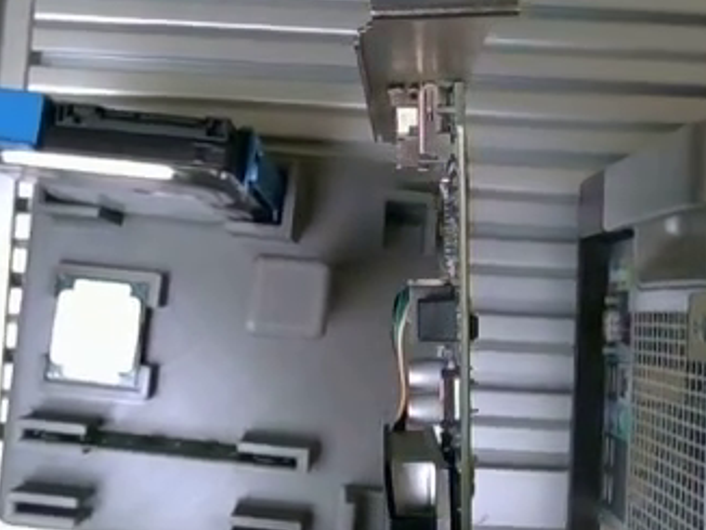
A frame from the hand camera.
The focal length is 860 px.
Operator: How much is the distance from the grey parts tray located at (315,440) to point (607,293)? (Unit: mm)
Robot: about 167 mm
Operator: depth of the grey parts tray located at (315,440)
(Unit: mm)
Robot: about 442 mm
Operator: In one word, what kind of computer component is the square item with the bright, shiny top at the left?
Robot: Processor
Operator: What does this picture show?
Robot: Computer parts, including a circuit card seen edge-on with a metal bracket, are set out over a grey holder with shaped slots and a ridged surface.
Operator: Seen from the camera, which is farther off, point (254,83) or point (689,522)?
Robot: point (254,83)
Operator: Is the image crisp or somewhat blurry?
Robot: Somewhat blurry
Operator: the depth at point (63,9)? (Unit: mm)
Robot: about 460 mm
